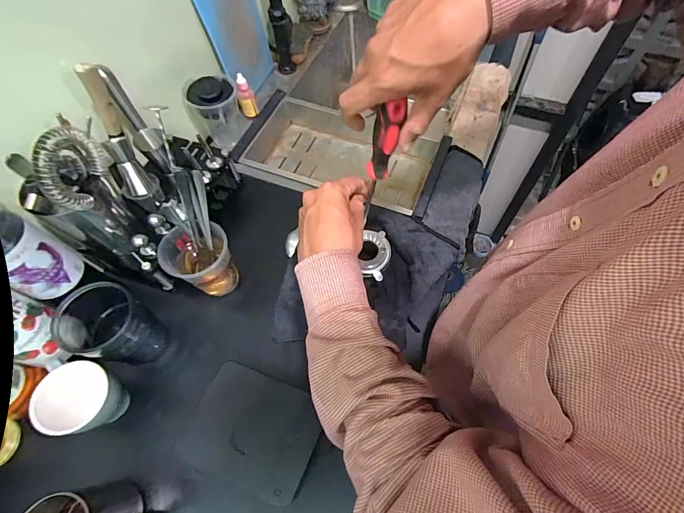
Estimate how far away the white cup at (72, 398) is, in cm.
42.7
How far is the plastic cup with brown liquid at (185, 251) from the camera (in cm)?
50.6
